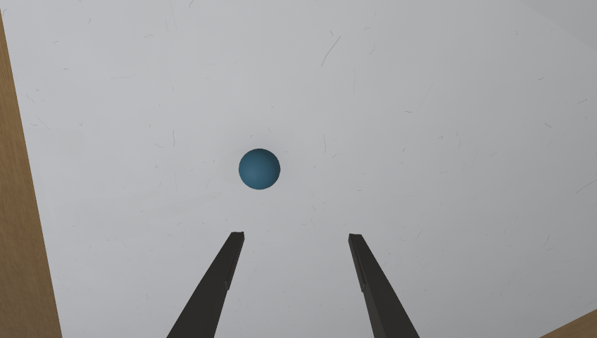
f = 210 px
Would you say the ball @ [259, 169] sits under 50 cm away from the camera? yes
Give me the direct distance from the spot at [289, 78] to the ball @ [259, 169]. Give it in centimetres. Leave out the unit. 9.0
What's the depth of the spot at [184, 69] in this frame? Give it in centimetres. Leave out the unit. 20.2
depth check: the spot at [191, 134] vs the spot at [555, 237], which is farther spot at [555, 237]
What is the distance between the camera and the spot at [479, 140]? Give it in centimetres. Leave out the unit. 22.2
What is the true 3D distance from the spot at [135, 5] to the spot at [555, 237]? Give it in centimetres. Leave out the unit. 53.0
Where along the depth axis is the spot at [289, 78], counting from the camera? Give it in centimetres. Leave out the unit. 20.2
Work out how far the spot at [191, 134] is from the spot at [184, 69]. Give it in centimetres. Leave out the unit. 6.5
